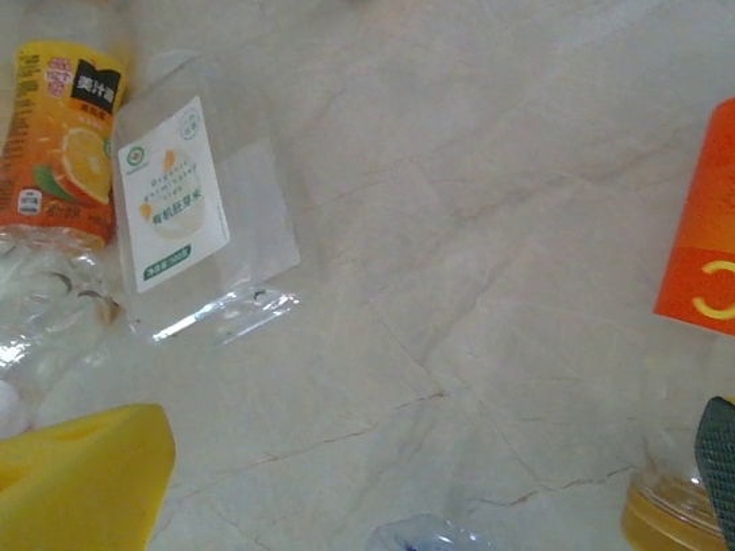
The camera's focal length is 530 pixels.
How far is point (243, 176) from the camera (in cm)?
31.7
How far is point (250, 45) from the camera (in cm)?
34.0
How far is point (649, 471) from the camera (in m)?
0.20
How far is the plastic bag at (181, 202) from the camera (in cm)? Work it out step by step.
True size ≈ 8.5 cm
Edges: (118, 210), (283, 191)
Apparent size = sqrt((283 - 118)^2 + (210 - 191)^2) = 166 px
Depth = focal length * true size / apparent size = 530 * 8.5 / 166 = 27.1 cm
